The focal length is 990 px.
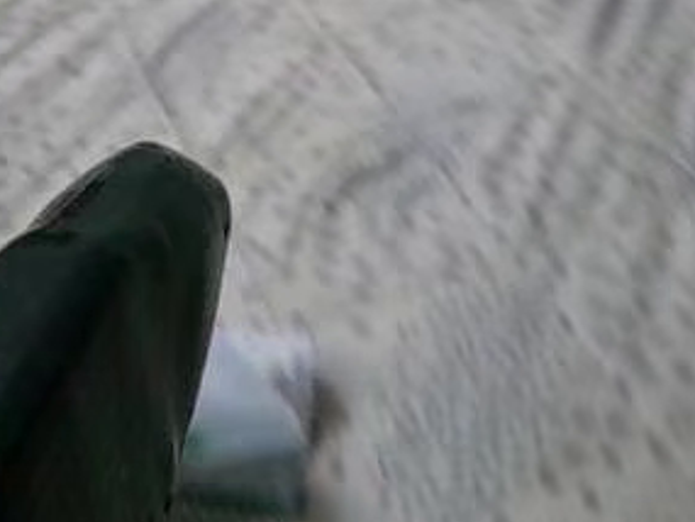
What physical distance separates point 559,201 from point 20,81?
291 millimetres

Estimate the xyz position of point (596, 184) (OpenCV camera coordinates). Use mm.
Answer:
(112, -34, 435)

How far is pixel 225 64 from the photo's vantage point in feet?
1.736

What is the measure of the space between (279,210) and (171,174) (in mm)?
347

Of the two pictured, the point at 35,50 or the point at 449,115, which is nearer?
the point at 449,115

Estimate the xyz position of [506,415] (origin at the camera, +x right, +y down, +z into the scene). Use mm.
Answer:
(57, 55, 353)

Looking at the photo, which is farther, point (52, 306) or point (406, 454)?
point (406, 454)

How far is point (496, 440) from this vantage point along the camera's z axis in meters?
0.347

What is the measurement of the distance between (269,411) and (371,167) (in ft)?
0.524

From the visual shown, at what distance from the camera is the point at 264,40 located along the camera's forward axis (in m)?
0.542

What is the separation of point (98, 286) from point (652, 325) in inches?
13.01

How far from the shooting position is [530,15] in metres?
0.539

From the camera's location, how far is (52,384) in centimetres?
6.6

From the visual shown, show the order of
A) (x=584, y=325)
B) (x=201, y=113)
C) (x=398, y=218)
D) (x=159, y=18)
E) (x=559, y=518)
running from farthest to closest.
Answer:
(x=159, y=18) → (x=201, y=113) → (x=398, y=218) → (x=584, y=325) → (x=559, y=518)

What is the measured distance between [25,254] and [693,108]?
0.444 metres

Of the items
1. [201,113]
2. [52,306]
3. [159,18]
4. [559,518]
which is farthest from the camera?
[159,18]

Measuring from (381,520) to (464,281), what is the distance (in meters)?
0.108

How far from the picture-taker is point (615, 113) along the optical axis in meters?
0.470

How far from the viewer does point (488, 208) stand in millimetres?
429

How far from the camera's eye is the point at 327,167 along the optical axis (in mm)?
460

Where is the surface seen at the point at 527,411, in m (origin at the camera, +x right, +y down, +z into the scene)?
(0.065, 0.053, 0.354)

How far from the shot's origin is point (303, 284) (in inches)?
16.06
